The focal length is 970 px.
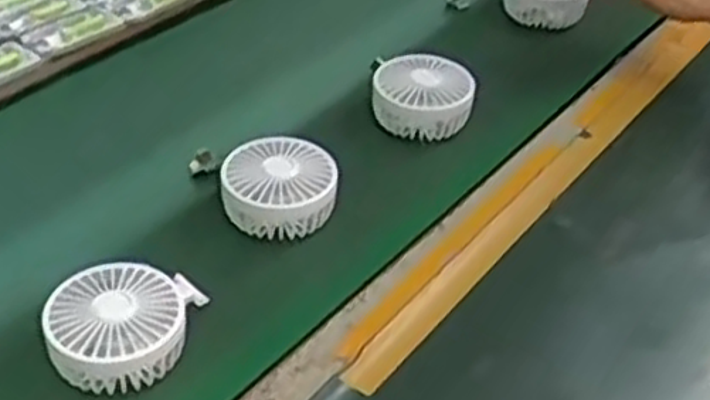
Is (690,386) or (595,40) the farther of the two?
(595,40)

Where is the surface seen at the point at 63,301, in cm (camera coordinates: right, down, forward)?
(-18.8, 6.5, 62.0)

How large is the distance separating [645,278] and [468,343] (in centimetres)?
16.4

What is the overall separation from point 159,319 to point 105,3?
49.0cm

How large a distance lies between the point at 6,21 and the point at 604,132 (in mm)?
584

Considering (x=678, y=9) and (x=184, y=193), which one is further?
(x=678, y=9)

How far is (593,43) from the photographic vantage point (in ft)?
3.437

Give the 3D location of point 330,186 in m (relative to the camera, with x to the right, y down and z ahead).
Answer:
(-0.019, -0.010, 0.744)

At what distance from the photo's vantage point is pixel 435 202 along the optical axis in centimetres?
98.6

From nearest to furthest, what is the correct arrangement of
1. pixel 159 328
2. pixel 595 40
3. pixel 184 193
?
pixel 159 328 < pixel 184 193 < pixel 595 40

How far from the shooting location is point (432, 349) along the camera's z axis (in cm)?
63.8

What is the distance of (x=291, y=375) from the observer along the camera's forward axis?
2.069 feet

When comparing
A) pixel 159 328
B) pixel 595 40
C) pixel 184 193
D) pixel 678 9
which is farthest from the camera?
pixel 595 40

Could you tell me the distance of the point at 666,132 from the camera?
0.932 m

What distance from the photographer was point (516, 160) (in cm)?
78.2

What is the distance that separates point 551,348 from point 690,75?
373 mm

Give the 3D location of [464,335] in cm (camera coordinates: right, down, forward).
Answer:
(7.3, 9.0, 64.7)

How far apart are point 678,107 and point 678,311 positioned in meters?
0.303

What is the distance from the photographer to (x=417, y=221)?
0.989m

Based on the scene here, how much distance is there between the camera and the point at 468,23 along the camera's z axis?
110.4 centimetres

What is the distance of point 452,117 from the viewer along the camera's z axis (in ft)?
2.727

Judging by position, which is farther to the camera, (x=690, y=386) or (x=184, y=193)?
(x=184, y=193)

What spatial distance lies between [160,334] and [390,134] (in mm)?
353
